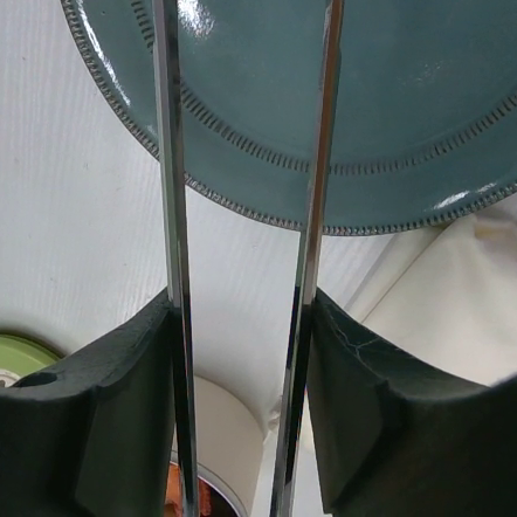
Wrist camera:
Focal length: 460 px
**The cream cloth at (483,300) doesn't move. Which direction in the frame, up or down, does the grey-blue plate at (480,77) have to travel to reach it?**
down

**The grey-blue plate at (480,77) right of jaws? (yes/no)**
Yes.

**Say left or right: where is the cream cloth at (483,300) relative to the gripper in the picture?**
right

